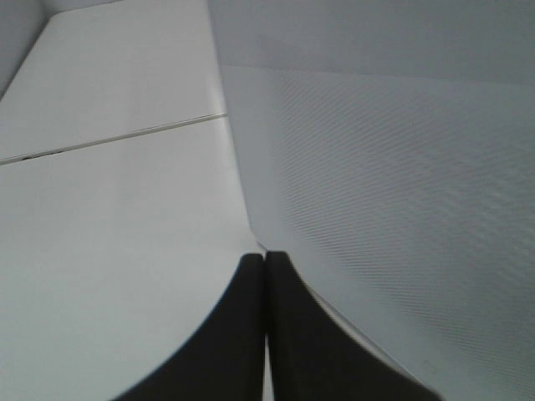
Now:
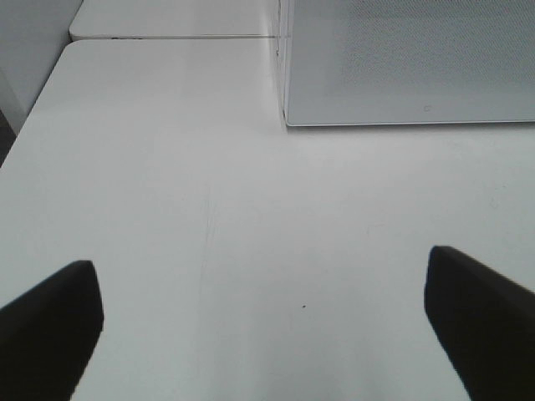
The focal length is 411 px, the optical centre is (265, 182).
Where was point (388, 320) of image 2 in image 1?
out of view
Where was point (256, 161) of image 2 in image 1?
hidden
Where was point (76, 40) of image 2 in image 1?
out of view
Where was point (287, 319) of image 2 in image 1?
out of view
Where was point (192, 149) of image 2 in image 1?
[134, 313]
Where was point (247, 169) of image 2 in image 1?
hidden
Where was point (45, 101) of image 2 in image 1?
out of view
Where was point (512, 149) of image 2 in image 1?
out of view
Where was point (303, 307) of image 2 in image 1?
out of view
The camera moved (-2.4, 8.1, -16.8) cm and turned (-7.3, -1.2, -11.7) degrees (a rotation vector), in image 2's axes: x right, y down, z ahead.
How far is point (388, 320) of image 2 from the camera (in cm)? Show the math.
In image 1: out of view, so can't triangulate
Estimated depth ≈ 36.8 cm
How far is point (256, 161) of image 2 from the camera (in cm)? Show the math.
In image 1: hidden, so can't triangulate
Estimated depth ≈ 50.4 cm
